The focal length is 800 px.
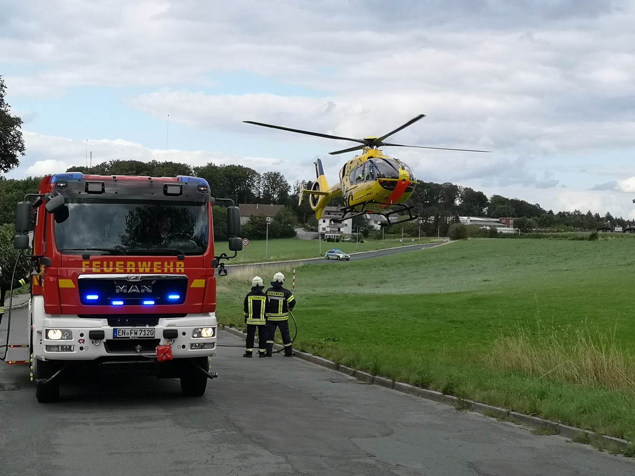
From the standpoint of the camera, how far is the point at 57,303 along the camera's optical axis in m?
10.1

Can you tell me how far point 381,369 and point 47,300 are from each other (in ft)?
20.9

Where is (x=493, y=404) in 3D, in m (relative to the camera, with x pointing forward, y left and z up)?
(11.02, -2.44, -2.31)

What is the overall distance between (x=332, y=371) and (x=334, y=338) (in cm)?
679

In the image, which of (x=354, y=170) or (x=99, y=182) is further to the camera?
(x=354, y=170)

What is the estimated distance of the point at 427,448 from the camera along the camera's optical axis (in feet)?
27.6

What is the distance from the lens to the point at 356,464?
24.4 feet

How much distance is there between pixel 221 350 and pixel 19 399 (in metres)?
8.95

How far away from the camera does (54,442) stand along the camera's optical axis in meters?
8.12

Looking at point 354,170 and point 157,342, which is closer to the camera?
point 157,342

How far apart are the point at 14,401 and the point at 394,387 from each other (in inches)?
239

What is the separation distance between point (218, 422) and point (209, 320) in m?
1.67

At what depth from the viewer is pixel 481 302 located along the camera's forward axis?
37.6 meters

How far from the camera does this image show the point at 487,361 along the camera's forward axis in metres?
15.2

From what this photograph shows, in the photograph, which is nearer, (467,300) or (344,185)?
(344,185)

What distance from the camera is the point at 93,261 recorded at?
10.2 meters

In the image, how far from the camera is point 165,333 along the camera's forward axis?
10438 millimetres

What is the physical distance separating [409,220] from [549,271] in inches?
1472

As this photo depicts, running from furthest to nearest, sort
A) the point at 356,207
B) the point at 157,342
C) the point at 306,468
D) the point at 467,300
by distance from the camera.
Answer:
the point at 467,300, the point at 356,207, the point at 157,342, the point at 306,468

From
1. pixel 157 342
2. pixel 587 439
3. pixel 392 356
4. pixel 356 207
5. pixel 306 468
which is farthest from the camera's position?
pixel 356 207

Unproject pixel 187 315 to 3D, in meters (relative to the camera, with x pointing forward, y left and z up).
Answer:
(10.71, 1.76, -1.04)

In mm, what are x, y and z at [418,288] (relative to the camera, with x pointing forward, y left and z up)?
(53875, -6822, -3420)

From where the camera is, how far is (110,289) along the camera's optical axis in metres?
10.3
